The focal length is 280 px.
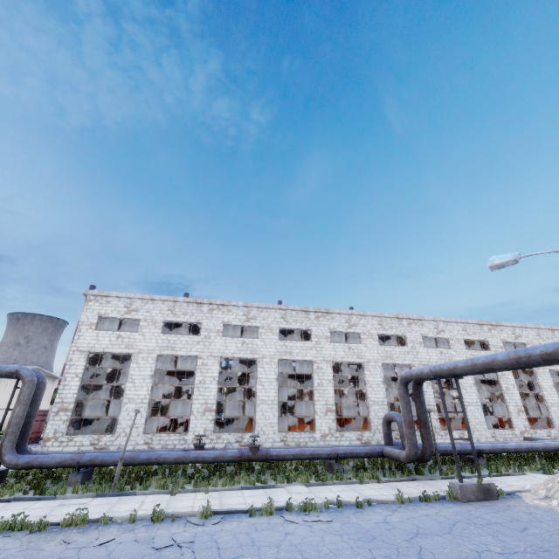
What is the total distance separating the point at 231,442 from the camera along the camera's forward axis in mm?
19094

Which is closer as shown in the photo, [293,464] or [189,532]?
[189,532]

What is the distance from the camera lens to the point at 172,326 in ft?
97.1

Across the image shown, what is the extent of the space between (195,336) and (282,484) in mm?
11793

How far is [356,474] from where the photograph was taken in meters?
14.5

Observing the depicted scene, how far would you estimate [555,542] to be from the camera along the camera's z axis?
788 centimetres

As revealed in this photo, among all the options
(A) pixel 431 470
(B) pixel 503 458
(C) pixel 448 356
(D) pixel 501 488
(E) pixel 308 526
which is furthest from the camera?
(C) pixel 448 356

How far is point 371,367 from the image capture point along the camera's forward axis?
23.5 m

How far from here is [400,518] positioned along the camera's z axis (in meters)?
9.57

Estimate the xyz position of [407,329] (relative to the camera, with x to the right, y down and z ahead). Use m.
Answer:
(11.77, 4.62, 25.72)

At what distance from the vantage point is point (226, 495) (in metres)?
11.9

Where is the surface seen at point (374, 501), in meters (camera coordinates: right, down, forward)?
(3.75, 8.79, 11.05)

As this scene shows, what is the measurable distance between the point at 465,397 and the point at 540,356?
18552 millimetres

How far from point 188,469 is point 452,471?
1530 cm

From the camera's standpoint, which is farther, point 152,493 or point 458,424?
point 458,424

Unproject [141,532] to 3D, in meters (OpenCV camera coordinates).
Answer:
(-4.14, 7.61, 8.41)

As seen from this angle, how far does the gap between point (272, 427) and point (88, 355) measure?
13818mm

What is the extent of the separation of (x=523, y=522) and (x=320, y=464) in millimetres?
10902

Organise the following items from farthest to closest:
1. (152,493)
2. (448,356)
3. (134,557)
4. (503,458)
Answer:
(448,356), (503,458), (152,493), (134,557)

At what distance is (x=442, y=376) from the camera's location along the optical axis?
1349 centimetres

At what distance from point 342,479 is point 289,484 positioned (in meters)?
3.11

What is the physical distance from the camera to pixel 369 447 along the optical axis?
16828 millimetres

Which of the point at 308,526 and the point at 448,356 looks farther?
the point at 448,356
